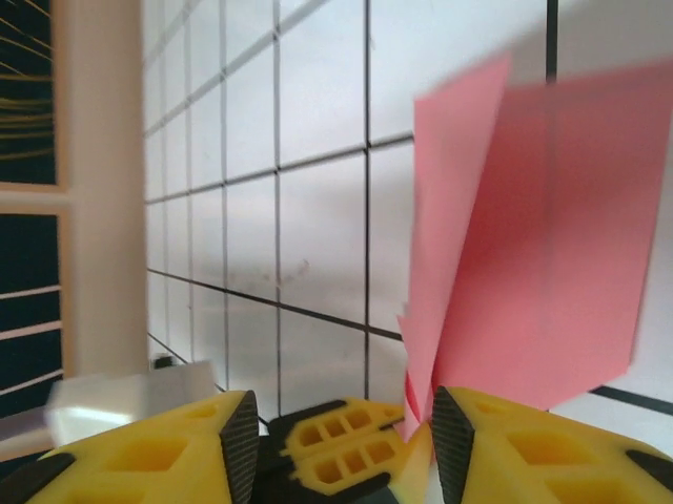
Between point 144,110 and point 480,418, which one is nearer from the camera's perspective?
point 480,418

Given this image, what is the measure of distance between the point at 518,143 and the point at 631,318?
0.241ft

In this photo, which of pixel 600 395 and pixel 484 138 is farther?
pixel 484 138

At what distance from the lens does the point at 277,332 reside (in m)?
0.316

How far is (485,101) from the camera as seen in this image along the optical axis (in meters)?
0.170

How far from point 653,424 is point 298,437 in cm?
13.0

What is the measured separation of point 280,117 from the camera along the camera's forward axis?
0.303 meters

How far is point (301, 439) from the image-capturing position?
0.182 m

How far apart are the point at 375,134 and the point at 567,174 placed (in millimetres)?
105

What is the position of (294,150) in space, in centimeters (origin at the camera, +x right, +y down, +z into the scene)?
(-2.8, -7.3, 28.7)

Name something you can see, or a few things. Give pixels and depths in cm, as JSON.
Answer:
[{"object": "paper", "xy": [526, 264], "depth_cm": 15.9}]

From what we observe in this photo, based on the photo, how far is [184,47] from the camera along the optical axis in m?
0.465

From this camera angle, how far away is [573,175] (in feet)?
0.472

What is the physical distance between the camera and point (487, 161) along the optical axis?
17.0 centimetres

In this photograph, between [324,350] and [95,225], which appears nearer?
[324,350]

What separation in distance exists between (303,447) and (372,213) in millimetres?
121

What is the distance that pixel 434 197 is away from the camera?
19.3cm

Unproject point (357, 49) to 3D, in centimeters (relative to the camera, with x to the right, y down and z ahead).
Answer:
(1.2, -11.6, 23.3)
